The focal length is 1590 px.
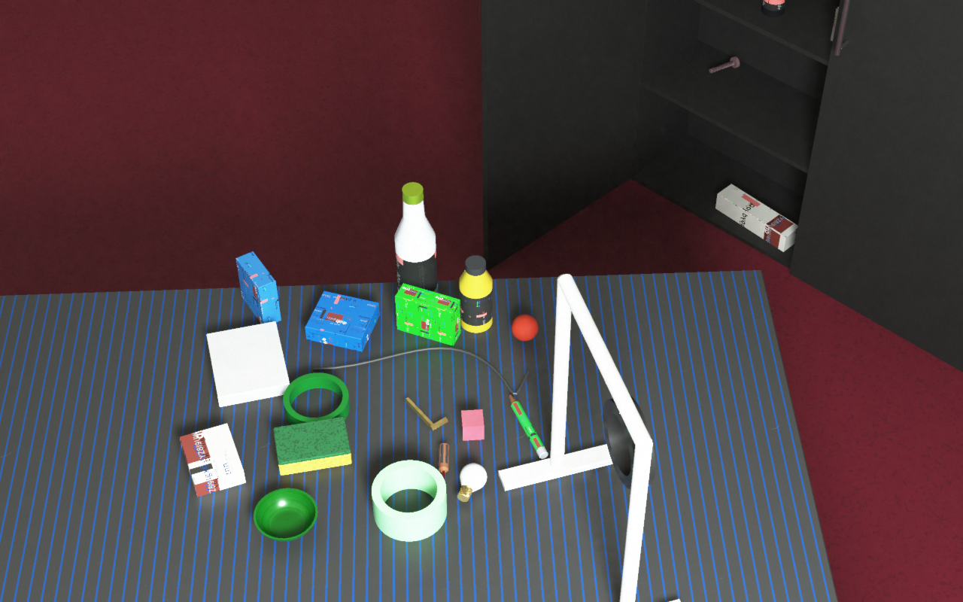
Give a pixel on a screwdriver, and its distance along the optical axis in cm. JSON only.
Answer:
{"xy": [444, 458], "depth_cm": 219.7}

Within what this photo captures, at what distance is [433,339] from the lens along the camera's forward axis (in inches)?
93.27

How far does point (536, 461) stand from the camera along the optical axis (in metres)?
2.196

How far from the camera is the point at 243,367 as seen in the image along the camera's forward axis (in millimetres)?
2306

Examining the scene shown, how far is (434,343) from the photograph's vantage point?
7.763 ft

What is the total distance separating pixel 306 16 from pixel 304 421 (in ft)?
6.476

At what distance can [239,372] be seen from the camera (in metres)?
2.299

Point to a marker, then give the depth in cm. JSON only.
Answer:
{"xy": [528, 428], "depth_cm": 223.5}

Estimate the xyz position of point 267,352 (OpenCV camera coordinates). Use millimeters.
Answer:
(-313, 75, 2326)

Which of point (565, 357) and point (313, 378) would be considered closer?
point (565, 357)

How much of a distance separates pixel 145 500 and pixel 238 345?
0.934 feet

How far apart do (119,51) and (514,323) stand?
1.917 metres

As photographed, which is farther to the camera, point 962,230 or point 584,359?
point 962,230

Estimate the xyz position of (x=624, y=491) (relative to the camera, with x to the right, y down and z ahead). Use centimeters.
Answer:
(19.6, 26.0, 217.5)

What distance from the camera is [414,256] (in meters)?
2.315

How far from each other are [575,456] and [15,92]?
2.131m

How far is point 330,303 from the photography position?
2386mm

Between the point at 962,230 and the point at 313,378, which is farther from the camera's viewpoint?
the point at 962,230

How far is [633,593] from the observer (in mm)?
1953
